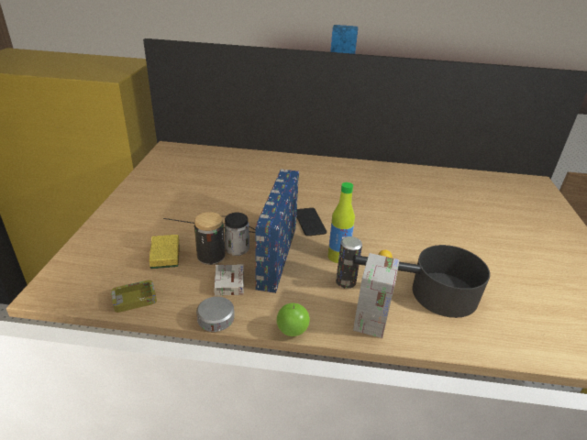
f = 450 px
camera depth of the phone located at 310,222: 1.4 m
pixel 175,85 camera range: 1.7 m
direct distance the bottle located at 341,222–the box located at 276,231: 0.2 m
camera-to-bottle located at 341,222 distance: 1.2 m
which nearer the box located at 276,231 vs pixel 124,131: The box located at 276,231
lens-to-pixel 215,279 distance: 1.1 m
